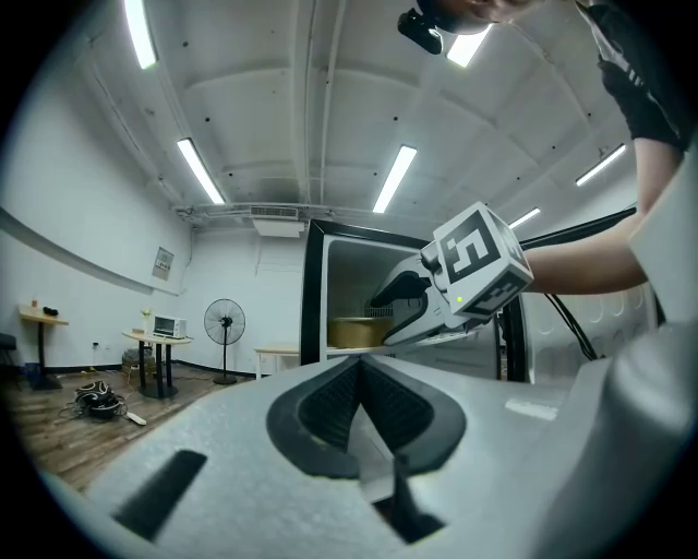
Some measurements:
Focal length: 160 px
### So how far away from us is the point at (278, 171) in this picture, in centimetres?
238.8 centimetres

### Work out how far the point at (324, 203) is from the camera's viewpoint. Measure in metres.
3.356 metres

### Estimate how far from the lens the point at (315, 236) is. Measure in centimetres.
21.8 centimetres

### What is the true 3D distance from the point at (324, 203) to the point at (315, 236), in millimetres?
3542 millimetres

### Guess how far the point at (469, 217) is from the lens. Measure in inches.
4.8 inches

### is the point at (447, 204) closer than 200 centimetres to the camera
no

